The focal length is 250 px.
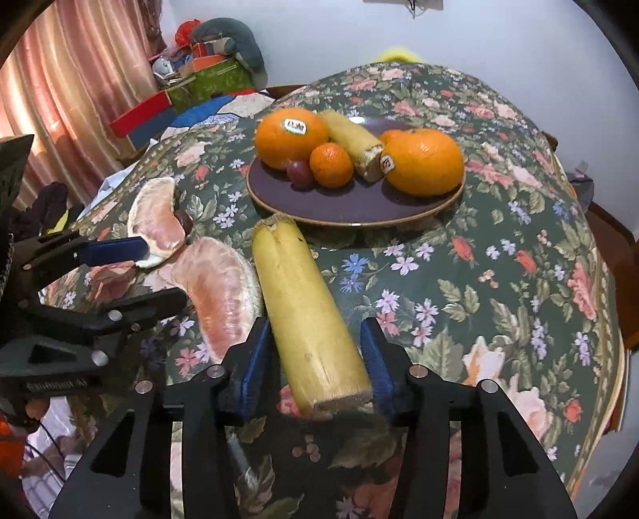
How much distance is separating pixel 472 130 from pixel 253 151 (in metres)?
0.323

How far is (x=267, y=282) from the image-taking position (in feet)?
0.388

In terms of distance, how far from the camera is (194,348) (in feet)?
0.397

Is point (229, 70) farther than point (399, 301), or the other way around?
point (229, 70)

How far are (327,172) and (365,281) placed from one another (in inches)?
3.51

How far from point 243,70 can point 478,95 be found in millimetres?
1531

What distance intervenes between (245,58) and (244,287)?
1.698 meters

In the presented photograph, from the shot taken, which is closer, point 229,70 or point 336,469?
point 336,469

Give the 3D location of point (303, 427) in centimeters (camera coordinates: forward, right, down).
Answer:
(9.5, -0.7, 7.7)

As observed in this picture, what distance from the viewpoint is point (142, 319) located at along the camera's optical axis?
9.8cm

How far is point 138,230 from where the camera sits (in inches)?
6.66

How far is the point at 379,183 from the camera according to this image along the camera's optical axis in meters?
0.197

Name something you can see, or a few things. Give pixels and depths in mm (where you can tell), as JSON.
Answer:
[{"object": "pink curtain", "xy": [60, 100]}, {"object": "purple plate", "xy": [352, 205], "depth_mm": 182}]

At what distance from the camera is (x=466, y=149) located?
0.778 feet

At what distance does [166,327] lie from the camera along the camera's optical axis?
0.426ft

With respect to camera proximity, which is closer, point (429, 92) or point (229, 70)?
point (429, 92)

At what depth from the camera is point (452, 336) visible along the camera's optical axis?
114 mm

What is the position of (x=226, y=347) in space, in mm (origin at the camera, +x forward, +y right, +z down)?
(114, -47, 45)
